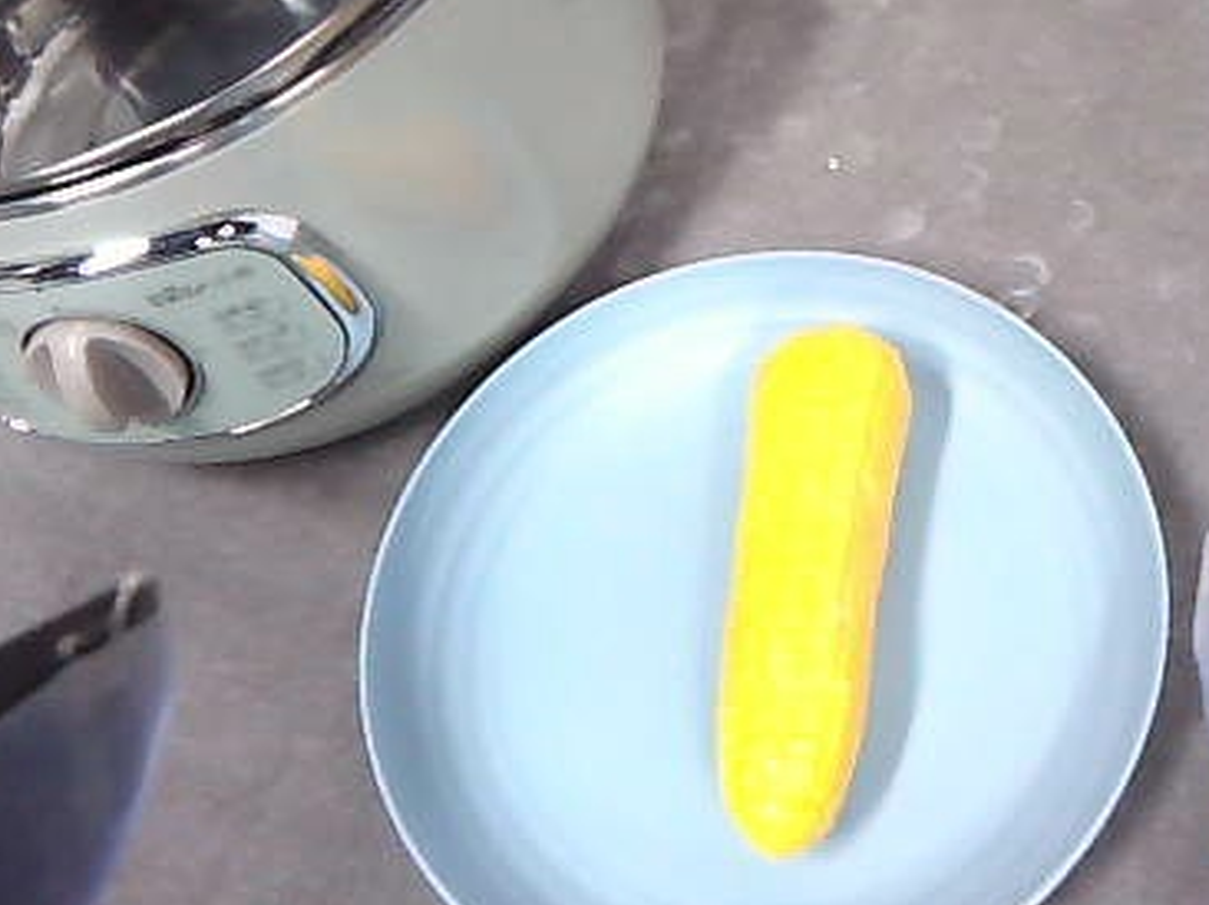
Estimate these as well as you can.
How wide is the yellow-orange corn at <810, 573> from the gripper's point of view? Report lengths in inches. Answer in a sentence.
The yellow-orange corn at <810, 573> has a width of 1.4in.

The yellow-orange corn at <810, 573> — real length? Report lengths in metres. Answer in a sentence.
Along its longest axis, the yellow-orange corn at <810, 573> measures 0.131m.

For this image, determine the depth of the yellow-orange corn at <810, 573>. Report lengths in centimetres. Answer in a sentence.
Looking through the camera, the yellow-orange corn at <810, 573> is about 35.1cm away.

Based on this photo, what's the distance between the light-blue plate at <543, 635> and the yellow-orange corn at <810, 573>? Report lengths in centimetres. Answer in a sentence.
distance from the light-blue plate at <543, 635> to the yellow-orange corn at <810, 573> is roughly 8.1cm

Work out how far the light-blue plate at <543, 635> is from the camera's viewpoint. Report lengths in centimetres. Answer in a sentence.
The light-blue plate at <543, 635> lies at roughly 39.0cm from the camera.

